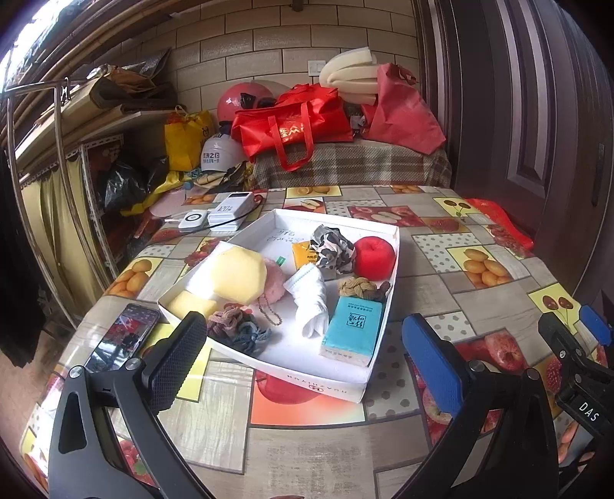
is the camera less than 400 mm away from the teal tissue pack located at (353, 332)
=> yes
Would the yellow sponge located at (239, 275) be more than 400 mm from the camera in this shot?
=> no
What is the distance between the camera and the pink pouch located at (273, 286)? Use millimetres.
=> 275 mm
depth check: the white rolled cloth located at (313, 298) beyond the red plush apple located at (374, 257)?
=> no
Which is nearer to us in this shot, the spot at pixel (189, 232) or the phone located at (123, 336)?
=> the phone located at (123, 336)
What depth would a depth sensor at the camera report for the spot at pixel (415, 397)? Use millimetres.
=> 178 mm
